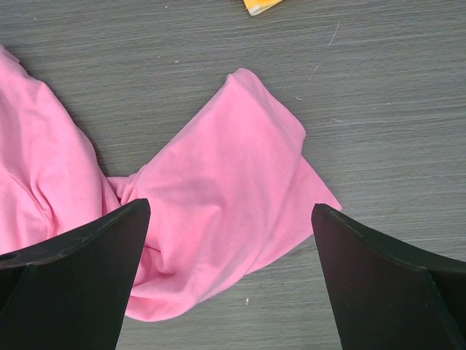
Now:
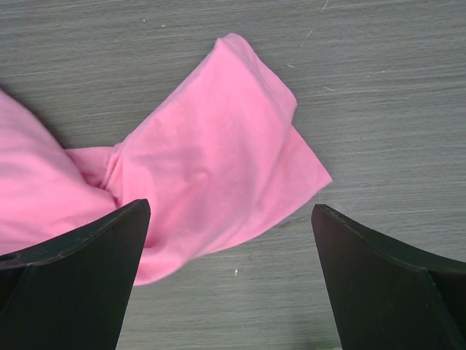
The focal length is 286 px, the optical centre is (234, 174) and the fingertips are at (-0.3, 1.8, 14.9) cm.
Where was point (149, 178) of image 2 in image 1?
[164, 210]
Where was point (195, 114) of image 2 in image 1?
[208, 147]
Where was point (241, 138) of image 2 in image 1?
[252, 168]
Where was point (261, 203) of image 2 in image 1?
[272, 232]
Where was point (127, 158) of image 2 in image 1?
[141, 189]
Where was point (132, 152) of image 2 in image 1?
[146, 184]
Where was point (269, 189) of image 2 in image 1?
[280, 218]
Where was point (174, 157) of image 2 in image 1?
[188, 189]
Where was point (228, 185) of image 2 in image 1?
[241, 216]
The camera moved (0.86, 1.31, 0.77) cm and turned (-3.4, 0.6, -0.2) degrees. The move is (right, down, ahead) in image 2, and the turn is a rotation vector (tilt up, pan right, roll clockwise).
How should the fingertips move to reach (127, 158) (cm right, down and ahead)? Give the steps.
Same point in image 1: (141, 189)
Lens distortion: small
With the camera's turn undone = (141, 189) rotated by (3.4, -0.6, 0.2) degrees = (138, 172)
Shift in y = 172 - 158 = 14 px
Pixels from centre = 172 - 174 = -2 px
Depth = (focal length * move down - pixels from centre * move ahead) / shift = (286 * 1.31 - (-2) * 0.77) / 14 = (374.66 - (-1.54)) / 14 = 376.2 / 14 = 26.9 cm
Right of the camera = (x - centre x) * depth / focal length = (127 - 234) * 26.9 / 286 = -10.1 cm
Down from the camera = (y - centre y) * depth / focal length = (158 - 174) * 26.9 / 286 = -1.5 cm
Offset = (right, down, depth) - fingertips = (-10.1, -1.5, 26.9) - (-0.3, 1.8, 14.9) = (-9.8, -3.3, 12.0) cm
If I closed now, would that point be between the fingertips? no
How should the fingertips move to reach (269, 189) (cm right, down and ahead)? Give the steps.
Same point in image 1: (280, 218)
Lens distortion: small
With the camera's turn undone = (280, 218) rotated by (3.4, -0.6, 0.2) degrees = (276, 201)
Shift in y = 201 - 189 = 12 px
Pixels from centre = 201 - 174 = 27 px
Depth = (focal length * move down - pixels from centre * move ahead) / shift = (286 * 1.31 - 27 * 0.77) / 12 = (374.66 - 20.79) / 12 = 353.87 / 12 = 29.5 cm
Right of the camera = (x - centre x) * depth / focal length = (269 - 234) * 29.5 / 286 = 3.6 cm
Down from the camera = (y - centre y) * depth / focal length = (189 - 174) * 29.5 / 286 = 1.5 cm
Offset = (right, down, depth) - fingertips = (3.6, 1.5, 29.5) - (-0.3, 1.8, 14.9) = (3.9, -0.3, 14.6) cm
If I closed now, would that point be between the fingertips? no
